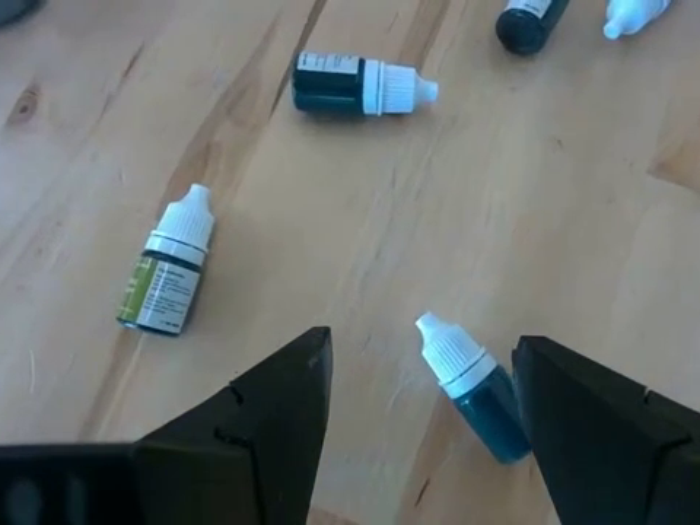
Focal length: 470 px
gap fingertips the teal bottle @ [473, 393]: 3.5 centimeters
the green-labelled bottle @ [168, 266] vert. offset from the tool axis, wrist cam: 0.8 centimeters up
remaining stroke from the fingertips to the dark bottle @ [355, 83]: 6.6 centimeters
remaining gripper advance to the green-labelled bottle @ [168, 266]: 3.4 centimeters
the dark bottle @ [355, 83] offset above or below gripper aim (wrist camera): 5.9 centimeters up
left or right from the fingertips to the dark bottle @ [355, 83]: left
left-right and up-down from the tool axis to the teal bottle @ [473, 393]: 1.6 centimeters right, 2.5 centimeters down
